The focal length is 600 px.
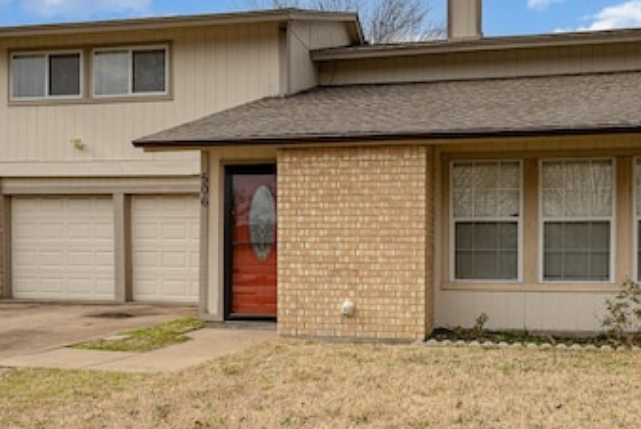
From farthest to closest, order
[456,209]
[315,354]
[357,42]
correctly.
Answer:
[357,42], [456,209], [315,354]

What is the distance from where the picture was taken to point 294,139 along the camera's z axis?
7823mm

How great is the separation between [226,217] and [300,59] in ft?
12.1

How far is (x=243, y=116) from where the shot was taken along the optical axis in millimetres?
9424

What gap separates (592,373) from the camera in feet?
17.9

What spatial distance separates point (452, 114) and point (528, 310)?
9.33 ft

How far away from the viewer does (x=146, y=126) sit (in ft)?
39.8

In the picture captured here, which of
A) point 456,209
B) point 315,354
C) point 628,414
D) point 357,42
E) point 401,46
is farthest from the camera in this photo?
point 357,42

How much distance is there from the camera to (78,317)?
407 inches

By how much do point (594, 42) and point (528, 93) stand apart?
218cm

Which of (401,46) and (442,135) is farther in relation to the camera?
(401,46)

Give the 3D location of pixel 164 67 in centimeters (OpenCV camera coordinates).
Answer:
(-285, -271, 1222)

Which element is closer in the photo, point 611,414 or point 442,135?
point 611,414

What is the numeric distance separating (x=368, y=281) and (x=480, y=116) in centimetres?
258

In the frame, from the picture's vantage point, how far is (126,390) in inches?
210

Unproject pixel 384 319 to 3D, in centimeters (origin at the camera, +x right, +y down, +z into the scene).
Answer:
(81, 133, 752)

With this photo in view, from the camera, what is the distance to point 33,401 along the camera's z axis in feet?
16.4

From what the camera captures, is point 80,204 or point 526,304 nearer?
point 526,304

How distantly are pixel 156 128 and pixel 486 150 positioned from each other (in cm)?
658

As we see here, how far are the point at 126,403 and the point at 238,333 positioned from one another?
3.62m

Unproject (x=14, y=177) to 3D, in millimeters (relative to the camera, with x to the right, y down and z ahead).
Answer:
(-5906, -664, 13025)

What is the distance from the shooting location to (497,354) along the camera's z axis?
6.54 metres

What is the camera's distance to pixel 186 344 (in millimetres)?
7666
